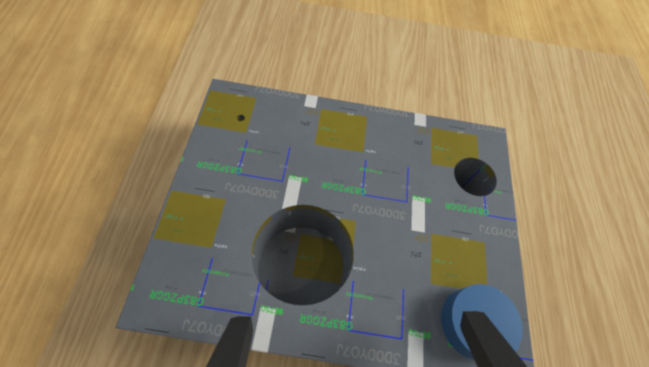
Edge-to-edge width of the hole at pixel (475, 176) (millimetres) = 27 millimeters
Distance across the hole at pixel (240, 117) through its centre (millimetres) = 5 millimeters
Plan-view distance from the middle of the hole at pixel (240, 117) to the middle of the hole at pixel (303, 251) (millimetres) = 95 millimeters
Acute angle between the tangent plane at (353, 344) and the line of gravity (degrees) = 90 deg
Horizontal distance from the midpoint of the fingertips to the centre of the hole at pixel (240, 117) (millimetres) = 137 millimeters
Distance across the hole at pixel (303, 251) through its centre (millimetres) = 54 millimeters
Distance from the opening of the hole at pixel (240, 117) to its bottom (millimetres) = 5 millimeters
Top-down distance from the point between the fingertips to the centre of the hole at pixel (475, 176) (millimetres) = 119 millimeters
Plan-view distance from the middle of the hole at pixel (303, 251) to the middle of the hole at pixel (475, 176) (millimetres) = 116 millimeters
